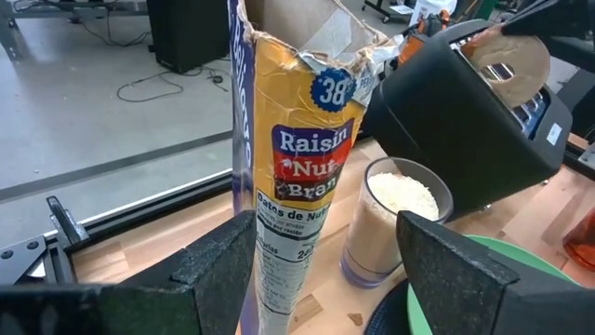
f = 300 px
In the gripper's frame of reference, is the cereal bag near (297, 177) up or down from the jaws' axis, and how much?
up 0.020m
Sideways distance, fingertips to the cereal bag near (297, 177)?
left 0.011m
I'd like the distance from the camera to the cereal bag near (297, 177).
0.098m
